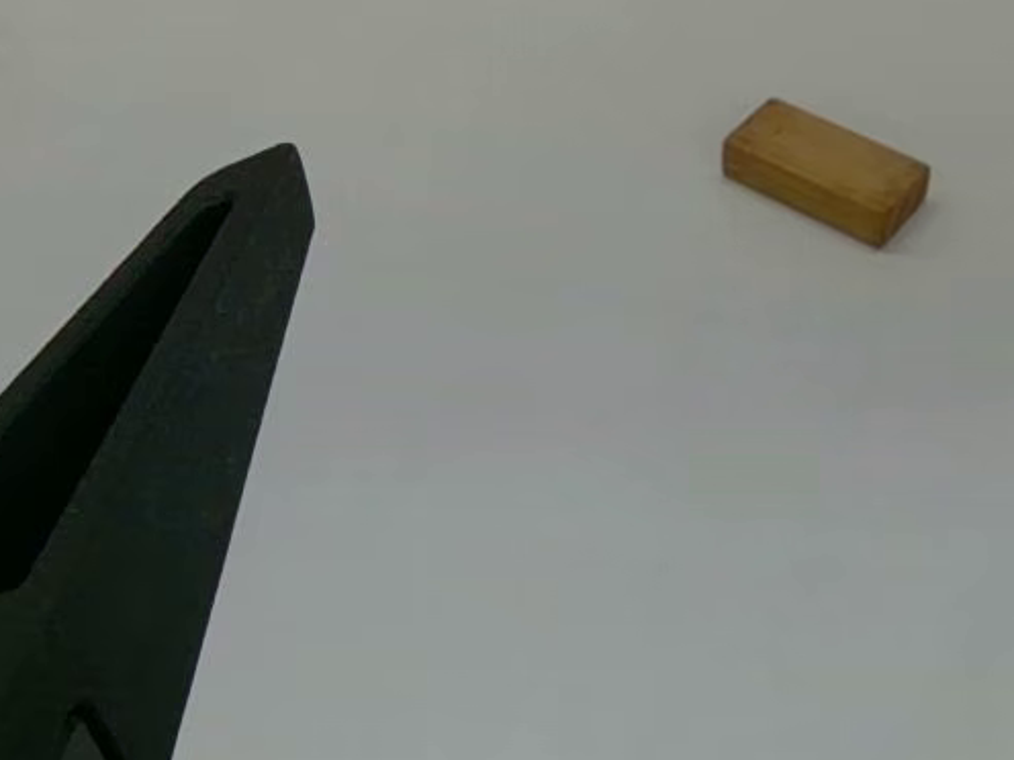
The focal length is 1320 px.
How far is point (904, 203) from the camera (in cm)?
39.7
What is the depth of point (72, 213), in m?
0.409
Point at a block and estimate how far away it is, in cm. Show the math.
Location: (812, 164)
Edge pixels: (733, 131), (915, 211)
Span in the image = √((915 − 733)² + (211 − 131)²) = 199 px
Real span ≈ 6.2 cm
Depth = focal length × real span / span in the image = 1320 × 6.2 / 199 = 41.1 cm
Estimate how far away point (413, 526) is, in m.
0.328
